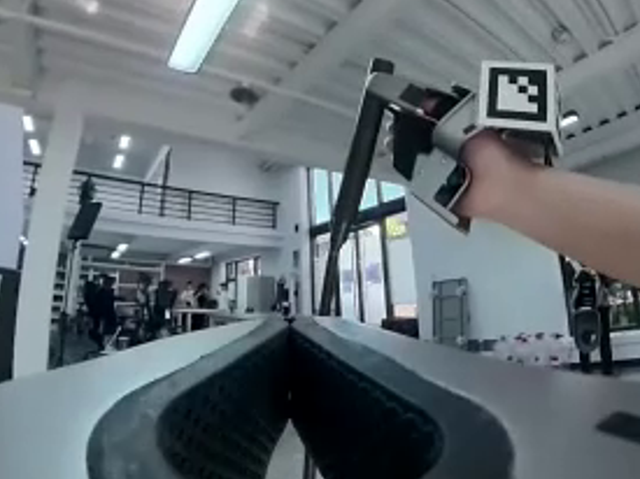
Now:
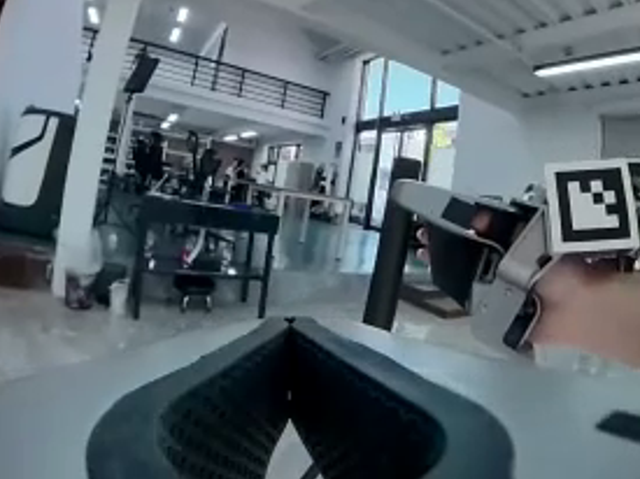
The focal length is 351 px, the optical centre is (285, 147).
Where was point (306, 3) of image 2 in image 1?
[242, 133]
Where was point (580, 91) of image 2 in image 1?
hidden
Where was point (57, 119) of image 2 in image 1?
[0, 276]
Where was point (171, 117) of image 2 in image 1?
[120, 246]
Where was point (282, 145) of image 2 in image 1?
[239, 260]
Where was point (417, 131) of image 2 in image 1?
[371, 227]
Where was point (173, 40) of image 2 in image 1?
[117, 167]
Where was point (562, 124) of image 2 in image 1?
hidden
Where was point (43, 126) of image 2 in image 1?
out of view
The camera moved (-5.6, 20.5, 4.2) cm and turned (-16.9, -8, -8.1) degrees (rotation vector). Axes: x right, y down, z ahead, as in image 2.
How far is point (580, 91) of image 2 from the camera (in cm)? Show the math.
Same point in image 1: hidden, so can't triangulate
Depth by eye ≈ 400.4 cm
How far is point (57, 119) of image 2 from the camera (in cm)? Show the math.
Same point in image 1: (0, 276)
Lens distortion: too large to triangulate
Depth by eye ≈ 263.6 cm
